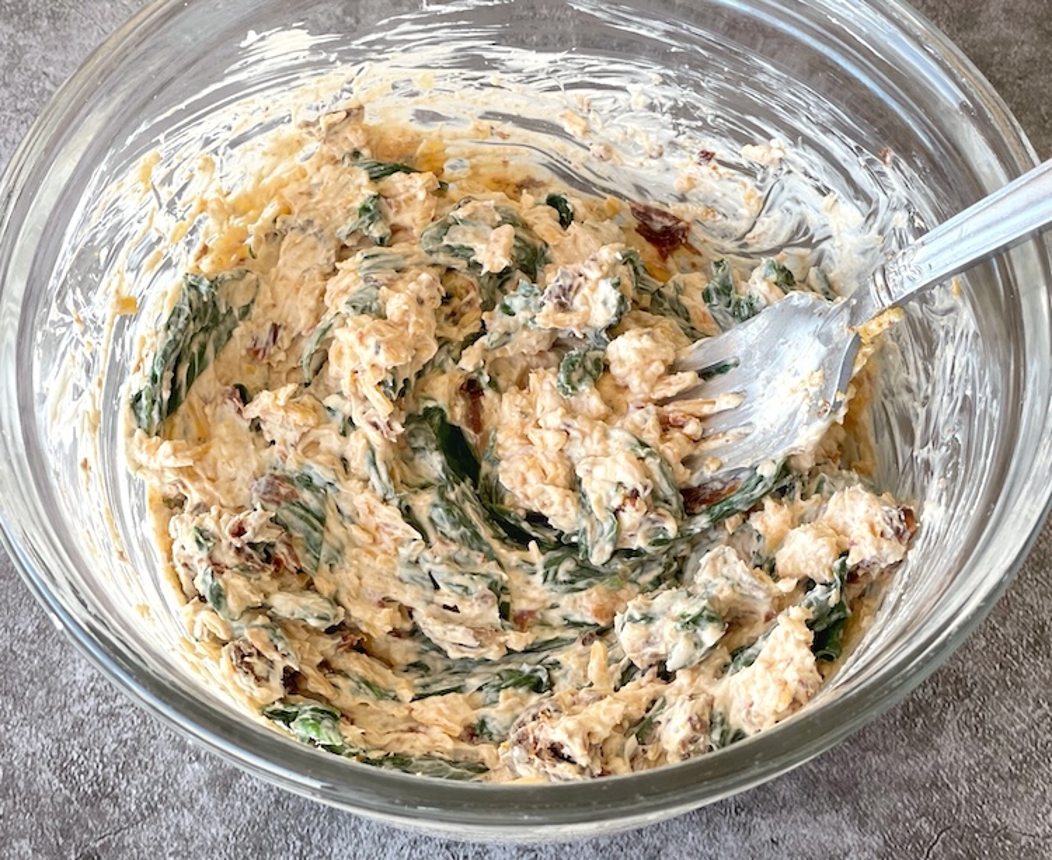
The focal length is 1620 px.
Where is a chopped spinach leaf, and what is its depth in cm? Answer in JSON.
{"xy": [191, 341], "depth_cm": 33.7}
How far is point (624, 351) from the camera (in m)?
0.33
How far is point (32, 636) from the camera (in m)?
0.37
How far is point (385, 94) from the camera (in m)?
0.36
